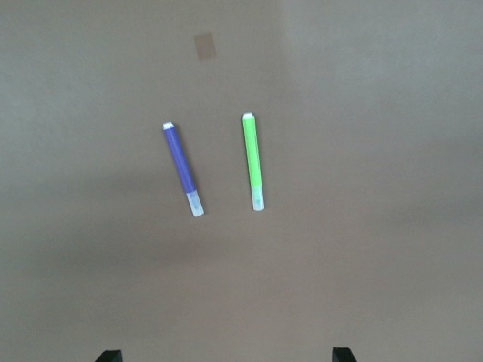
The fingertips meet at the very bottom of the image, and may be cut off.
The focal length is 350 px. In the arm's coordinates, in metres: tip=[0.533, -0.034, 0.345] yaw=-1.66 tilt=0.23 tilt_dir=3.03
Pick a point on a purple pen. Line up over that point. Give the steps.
Purple pen: at (170, 134)
Spot straight below the gripper: (245, 187)
Offset right in the image ≈ -0.097 m
Offset up in the image ≈ 0.075 m
Image right, in the arm's axes = (cos(yaw), sin(yaw)) = (cos(-1.66), sin(-1.66)) = (-0.089, -0.996)
Image up, in the arm's axes = (-sin(yaw), cos(yaw)) = (0.996, -0.089)
Move = offset right · image right + offset up · image up = -0.097 · (-0.089, -0.996) + 0.075 · (0.996, -0.089) = (0.083, 0.090) m
New position = tip + move = (0.533, -0.034) + (0.083, 0.090) = (0.616, 0.056) m
Length of the move = √(0.083² + 0.090²) = 0.122 m
Lined up already (within 0.02 m)? 0.122 ≥ 0.02, so no
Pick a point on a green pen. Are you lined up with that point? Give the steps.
Green pen: at (250, 127)
Spot straight below the gripper: (245, 187)
Offset right in the image ≈ 0.008 m
Offset up in the image ≈ 0.081 m
Image right, in the arm's axes = (cos(yaw), sin(yaw)) = (cos(-1.66), sin(-1.66)) = (-0.089, -0.996)
Image up, in the arm's axes = (-sin(yaw), cos(yaw)) = (0.996, -0.089)
Move = offset right · image right + offset up · image up = 0.008 · (-0.089, -0.996) + 0.081 · (0.996, -0.089) = (0.080, -0.015) m
New position = tip + move = (0.533, -0.034) + (0.080, -0.015) = (0.613, -0.049) m
Length of the move = √(0.080² + (-0.015)²) = 0.081 m
Lined up (within 0.02 m)? 0.081 ≥ 0.02, so no
